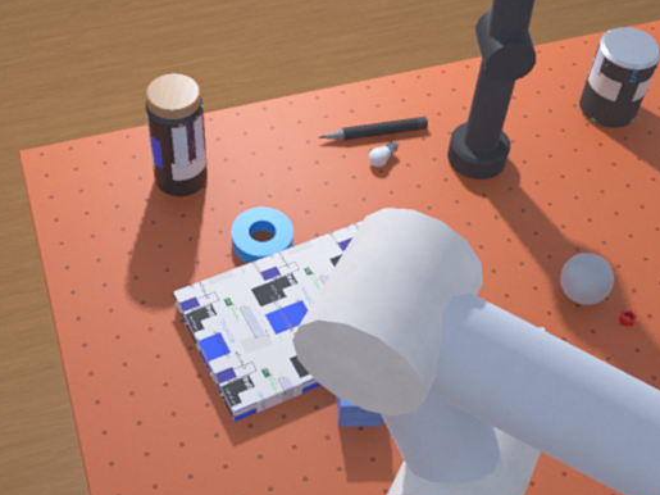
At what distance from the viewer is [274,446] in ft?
3.334

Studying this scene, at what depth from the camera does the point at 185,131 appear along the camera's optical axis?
1111mm

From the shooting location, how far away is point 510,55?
1087 millimetres

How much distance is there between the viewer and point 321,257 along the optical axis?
1.134 m

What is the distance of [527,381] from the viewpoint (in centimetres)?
65.4

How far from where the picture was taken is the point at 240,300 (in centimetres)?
109.3

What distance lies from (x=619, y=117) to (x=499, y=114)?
0.206 metres

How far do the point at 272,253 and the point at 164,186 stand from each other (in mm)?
159

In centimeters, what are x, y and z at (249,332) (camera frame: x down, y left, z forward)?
(9.0, 8.5, 106.9)

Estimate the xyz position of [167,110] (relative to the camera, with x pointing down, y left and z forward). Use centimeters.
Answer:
(-14.6, 17.5, 108.6)

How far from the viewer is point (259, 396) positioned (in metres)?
1.024

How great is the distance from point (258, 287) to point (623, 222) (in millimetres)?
447

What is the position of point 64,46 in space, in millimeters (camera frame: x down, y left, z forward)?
(-453, 600, 2281)

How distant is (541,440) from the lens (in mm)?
666

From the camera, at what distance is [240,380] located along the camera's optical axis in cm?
103.5

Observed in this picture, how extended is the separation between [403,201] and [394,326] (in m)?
0.595
